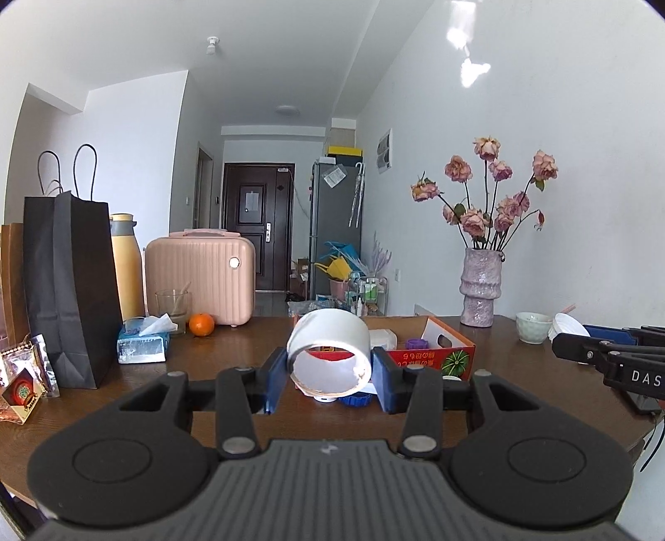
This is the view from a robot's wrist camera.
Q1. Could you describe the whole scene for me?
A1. A black robotic gripper reaches over a brown wooden table in a white-walled home. The table holds a variety of household things, including bags, a small case, bowls and a vase of flowers. Behind it, a hallway leads past a tall fridge to a dark door.

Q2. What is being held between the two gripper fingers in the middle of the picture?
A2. It is a white, hollow roll that looks like a roll of tape.

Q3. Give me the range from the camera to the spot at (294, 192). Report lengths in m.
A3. 4.87 metres, roughly.

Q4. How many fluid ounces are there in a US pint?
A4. 16 fluid ounces

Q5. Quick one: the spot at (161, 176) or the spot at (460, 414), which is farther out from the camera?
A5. That would be the spot at (161, 176).

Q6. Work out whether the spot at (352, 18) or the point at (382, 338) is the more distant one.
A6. The spot at (352, 18), by depth.

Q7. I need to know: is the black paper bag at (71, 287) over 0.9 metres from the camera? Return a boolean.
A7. false

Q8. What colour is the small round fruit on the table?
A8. The fruit is orange.

